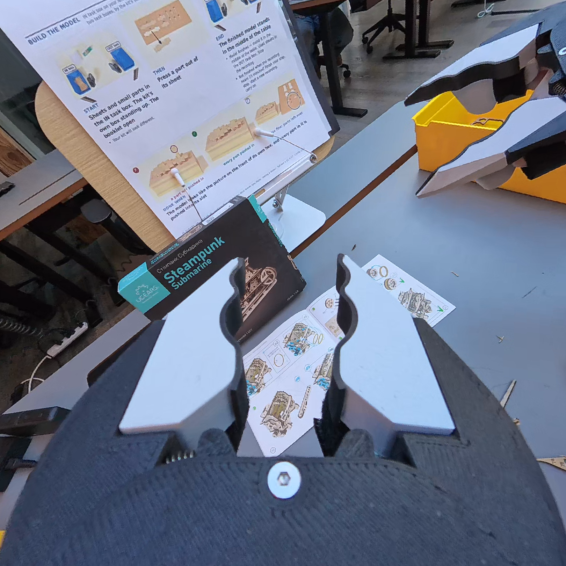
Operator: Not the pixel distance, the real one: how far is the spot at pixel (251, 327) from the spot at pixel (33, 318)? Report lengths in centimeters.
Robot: 234 centimeters.
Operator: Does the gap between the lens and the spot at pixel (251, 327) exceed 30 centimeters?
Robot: Yes.
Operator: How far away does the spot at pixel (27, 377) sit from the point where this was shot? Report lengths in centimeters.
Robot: 169 centimeters.
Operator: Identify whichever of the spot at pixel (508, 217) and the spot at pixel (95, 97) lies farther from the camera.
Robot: The spot at pixel (508, 217).
